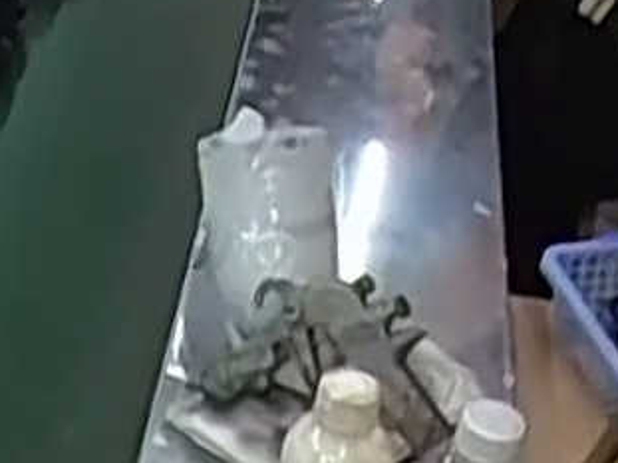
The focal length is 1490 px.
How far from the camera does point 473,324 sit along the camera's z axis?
1229mm

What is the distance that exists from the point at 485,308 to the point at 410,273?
0.067m

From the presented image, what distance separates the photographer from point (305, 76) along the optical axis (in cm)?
140.2

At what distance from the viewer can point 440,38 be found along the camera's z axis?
5.759ft

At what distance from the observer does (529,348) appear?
3.843ft

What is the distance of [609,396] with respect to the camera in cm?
106.5

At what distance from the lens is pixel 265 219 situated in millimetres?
947

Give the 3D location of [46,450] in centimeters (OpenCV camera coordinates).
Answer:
(-16.4, 13.7, 91.7)

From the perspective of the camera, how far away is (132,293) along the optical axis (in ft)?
3.602

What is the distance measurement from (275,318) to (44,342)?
7.31 inches

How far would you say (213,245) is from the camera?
1.009 m

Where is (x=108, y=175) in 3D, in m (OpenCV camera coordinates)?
(-0.209, -0.058, 1.546)

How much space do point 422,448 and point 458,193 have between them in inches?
16.76

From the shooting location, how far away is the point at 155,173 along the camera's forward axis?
152.4 centimetres

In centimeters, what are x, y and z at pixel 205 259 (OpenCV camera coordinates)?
(-7.2, 1.9, 103.1)
